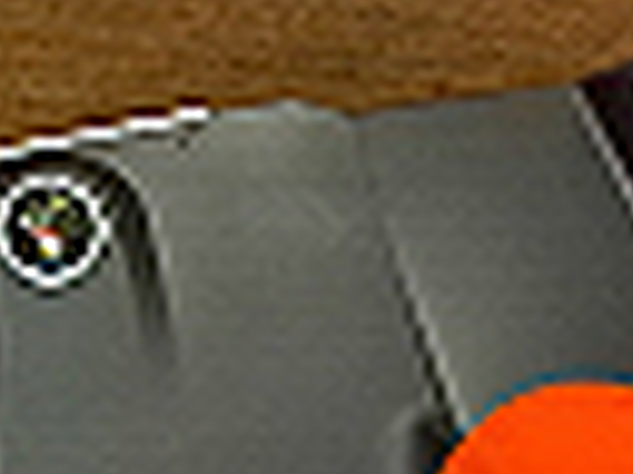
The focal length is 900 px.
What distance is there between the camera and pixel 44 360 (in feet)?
1.367

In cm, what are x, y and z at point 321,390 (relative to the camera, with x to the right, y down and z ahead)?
(0.2, 7.6, 43.7)

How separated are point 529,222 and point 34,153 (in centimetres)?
28.8

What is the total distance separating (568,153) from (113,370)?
323mm

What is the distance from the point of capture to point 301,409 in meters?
0.431

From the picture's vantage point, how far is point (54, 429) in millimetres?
406

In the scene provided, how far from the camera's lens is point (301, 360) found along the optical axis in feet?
1.447

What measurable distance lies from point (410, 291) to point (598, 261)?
0.121 m

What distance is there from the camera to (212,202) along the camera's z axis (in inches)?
18.37

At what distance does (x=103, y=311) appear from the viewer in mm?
431

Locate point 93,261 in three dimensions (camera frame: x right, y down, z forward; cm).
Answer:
(-10.9, 1.2, 43.7)

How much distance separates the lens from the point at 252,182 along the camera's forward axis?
47.7cm

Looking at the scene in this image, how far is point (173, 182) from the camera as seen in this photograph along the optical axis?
1.534 feet

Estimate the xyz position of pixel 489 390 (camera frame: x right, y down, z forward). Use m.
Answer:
(0.094, 0.084, 0.486)

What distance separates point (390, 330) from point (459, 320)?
6.5 centimetres

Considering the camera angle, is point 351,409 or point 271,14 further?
point 271,14

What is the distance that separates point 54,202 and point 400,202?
0.197 m

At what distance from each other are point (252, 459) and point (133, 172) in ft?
0.524

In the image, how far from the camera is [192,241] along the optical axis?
1.493 feet
